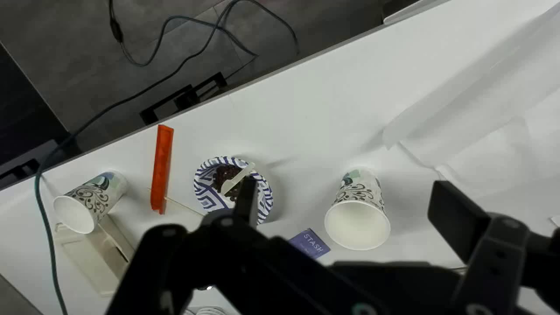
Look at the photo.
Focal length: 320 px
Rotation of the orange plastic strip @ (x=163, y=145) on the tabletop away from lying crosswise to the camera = 74°
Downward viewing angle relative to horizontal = 57°
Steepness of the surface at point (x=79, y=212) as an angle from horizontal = 3°
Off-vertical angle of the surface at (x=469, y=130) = 86°
